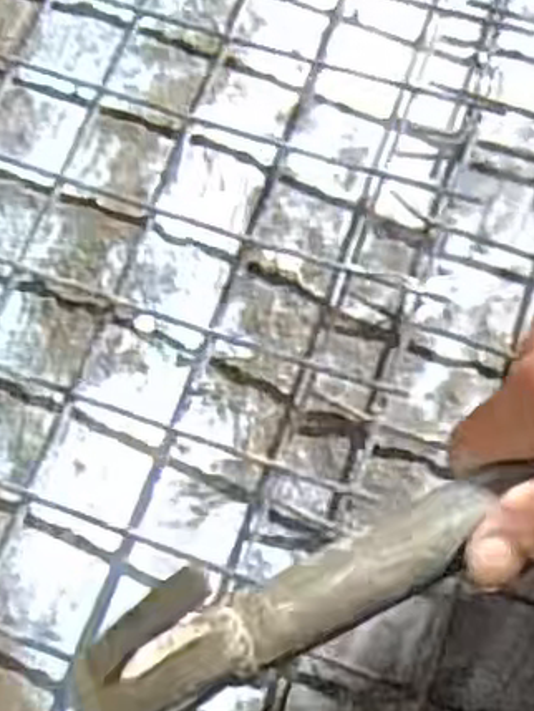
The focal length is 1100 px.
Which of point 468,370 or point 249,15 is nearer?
point 468,370

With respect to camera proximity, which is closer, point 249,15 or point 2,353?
point 2,353

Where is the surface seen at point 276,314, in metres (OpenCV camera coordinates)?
(0.005, -0.022, 0.571)

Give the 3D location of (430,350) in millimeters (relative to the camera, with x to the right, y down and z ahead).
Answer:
(83, -3, 564)

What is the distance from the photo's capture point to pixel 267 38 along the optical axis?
2.046ft

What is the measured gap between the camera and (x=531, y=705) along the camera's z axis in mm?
511

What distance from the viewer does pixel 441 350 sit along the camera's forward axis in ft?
1.85

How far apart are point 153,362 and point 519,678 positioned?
0.23 metres

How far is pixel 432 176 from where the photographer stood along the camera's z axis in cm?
59.3

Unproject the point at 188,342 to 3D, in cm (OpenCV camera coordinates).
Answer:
(-4.0, -0.8, 56.6)

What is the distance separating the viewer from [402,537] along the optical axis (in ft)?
1.17

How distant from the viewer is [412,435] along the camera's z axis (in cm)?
54.5

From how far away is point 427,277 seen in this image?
57.8cm

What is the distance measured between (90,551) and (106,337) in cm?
10.7

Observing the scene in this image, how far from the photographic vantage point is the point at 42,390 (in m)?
0.56

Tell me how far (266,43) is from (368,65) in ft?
0.20

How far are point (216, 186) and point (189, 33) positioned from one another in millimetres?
96

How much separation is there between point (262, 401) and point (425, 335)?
89mm

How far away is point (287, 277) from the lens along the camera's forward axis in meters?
0.58

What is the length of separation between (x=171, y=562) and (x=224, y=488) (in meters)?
0.04

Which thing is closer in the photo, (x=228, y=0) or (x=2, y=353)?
(x=2, y=353)
